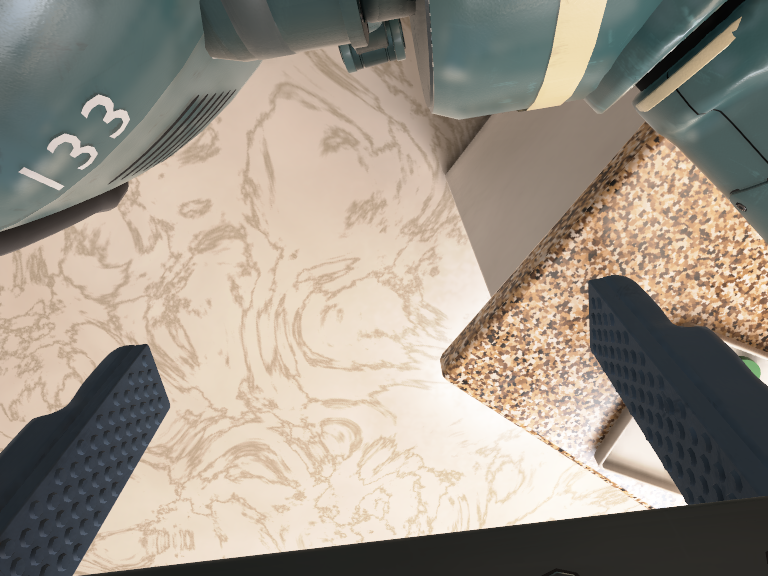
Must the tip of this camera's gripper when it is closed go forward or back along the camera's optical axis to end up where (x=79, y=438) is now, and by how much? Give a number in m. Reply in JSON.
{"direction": "back", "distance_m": 0.034}

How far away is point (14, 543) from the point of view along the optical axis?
96 millimetres

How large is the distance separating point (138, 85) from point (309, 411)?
165.4 centimetres

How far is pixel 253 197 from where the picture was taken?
1513 mm

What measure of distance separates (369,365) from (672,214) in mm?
1200

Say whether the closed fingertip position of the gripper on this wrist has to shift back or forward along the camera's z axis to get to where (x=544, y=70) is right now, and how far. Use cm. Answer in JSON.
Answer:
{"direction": "forward", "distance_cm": 2.3}

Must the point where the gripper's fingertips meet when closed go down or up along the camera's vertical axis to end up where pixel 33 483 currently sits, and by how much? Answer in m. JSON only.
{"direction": "down", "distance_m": 0.020}

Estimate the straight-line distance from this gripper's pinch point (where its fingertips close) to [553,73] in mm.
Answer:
98

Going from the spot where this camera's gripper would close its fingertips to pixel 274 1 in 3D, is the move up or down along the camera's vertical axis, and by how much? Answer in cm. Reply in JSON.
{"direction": "up", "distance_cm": 10.2}

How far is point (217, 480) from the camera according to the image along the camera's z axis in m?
1.882

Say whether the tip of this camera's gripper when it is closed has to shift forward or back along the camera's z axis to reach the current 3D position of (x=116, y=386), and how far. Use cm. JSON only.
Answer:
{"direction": "back", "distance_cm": 1.8}

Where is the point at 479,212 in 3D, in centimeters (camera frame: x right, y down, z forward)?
(17.2, -13.6, 106.8)

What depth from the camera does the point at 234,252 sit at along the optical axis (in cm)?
157.3

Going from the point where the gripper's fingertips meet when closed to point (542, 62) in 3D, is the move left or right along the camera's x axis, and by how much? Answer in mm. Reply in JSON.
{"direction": "right", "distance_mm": 50}

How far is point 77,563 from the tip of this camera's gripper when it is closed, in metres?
0.077

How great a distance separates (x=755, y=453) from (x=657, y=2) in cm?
12.6

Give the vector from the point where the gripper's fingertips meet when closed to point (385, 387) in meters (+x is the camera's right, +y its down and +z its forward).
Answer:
(0.008, 0.277, 1.586)

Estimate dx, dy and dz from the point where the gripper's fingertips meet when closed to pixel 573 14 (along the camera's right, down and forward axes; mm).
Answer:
(53, -86, 2)

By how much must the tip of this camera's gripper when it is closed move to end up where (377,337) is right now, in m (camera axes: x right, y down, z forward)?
(-0.014, 0.125, 1.520)

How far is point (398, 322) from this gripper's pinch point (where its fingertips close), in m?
1.503
